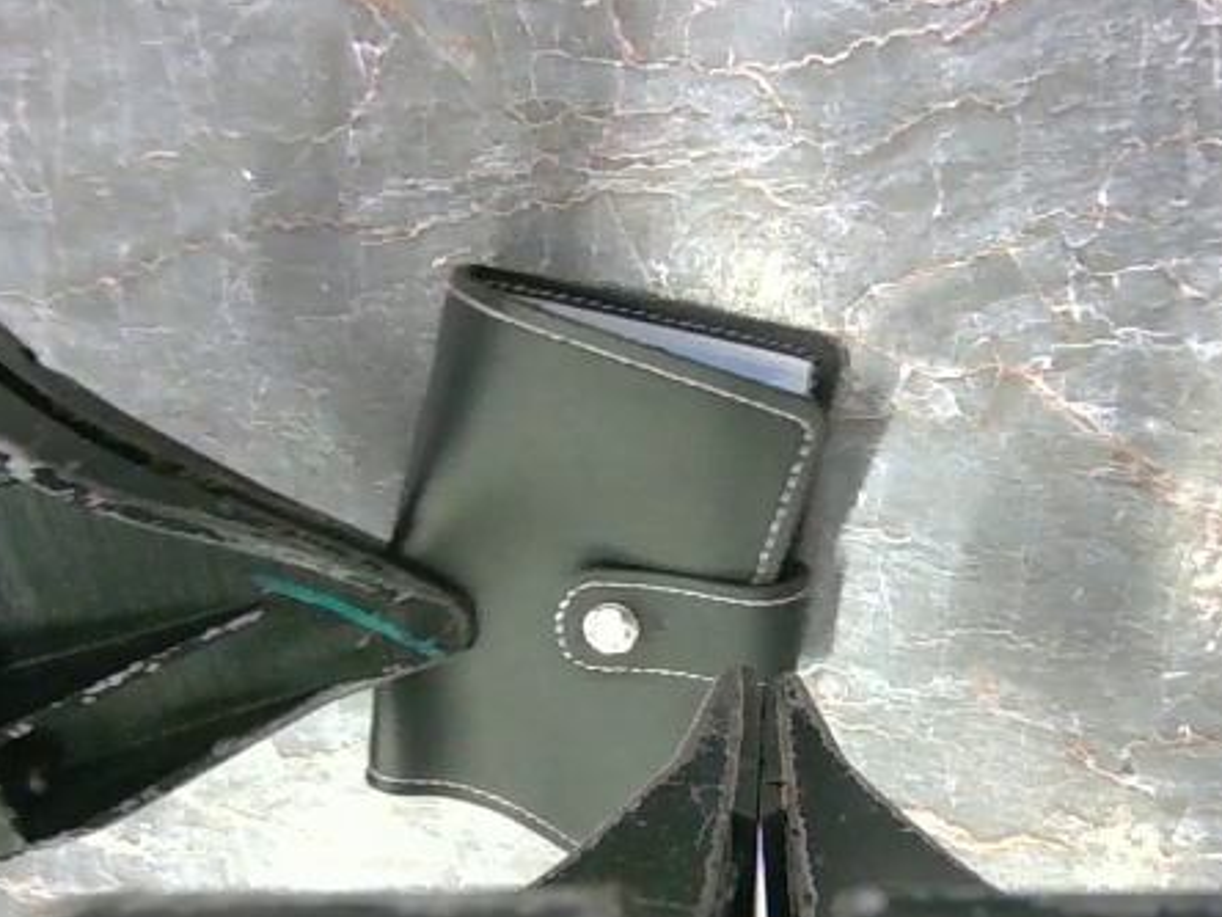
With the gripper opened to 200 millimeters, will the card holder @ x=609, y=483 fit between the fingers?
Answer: yes
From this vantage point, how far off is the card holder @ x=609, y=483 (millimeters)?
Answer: 192 millimeters
